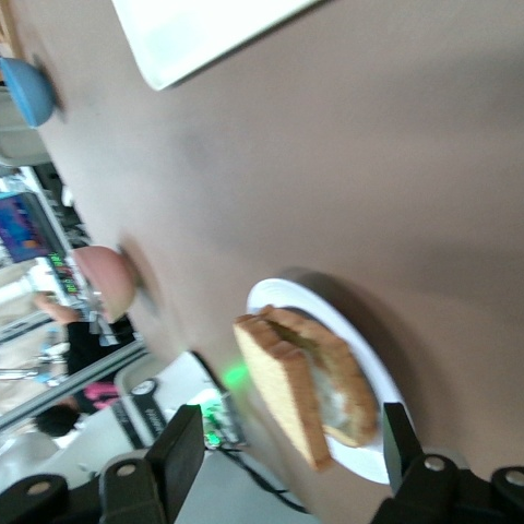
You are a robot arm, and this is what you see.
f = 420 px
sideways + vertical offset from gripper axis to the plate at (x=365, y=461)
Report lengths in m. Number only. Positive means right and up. (0.056, -0.158)
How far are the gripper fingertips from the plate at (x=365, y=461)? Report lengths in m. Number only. 0.280
